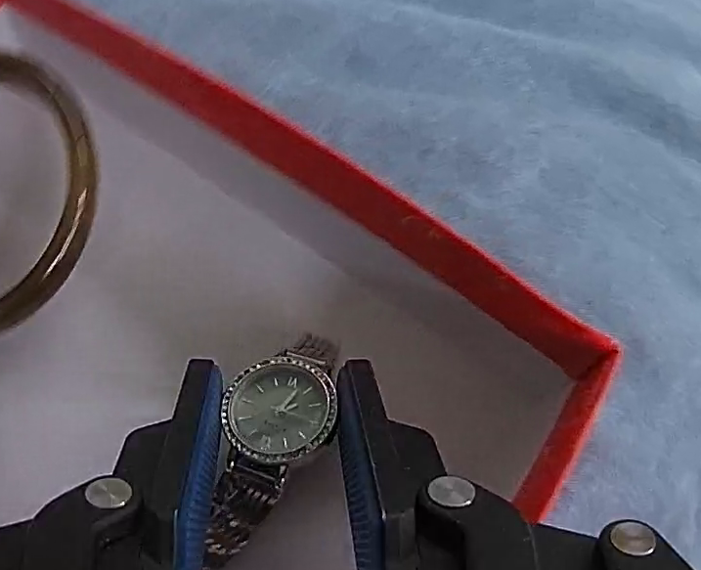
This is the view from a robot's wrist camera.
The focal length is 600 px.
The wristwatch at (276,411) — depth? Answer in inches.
It's about 4.5 in away.

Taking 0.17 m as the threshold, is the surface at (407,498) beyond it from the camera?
No

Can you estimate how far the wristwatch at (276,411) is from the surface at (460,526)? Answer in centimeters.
Approximately 5.0 cm.

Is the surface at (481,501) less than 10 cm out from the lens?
Yes

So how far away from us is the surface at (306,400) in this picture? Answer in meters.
Roughly 0.116 m from the viewpoint.

